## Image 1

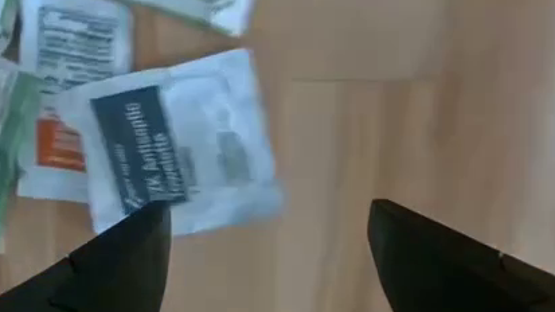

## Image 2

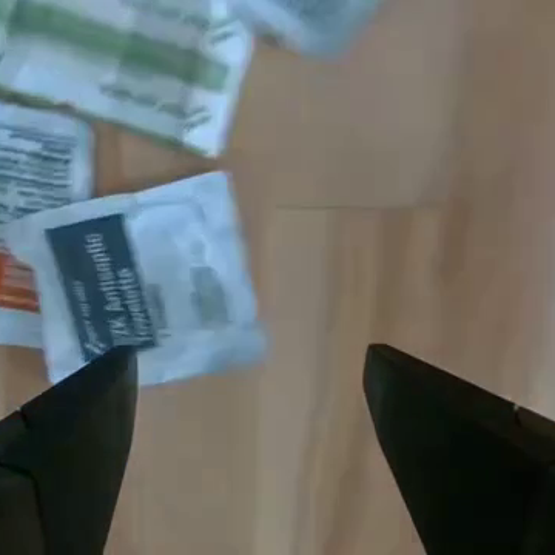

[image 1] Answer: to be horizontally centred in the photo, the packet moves right.
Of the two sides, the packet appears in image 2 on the left.
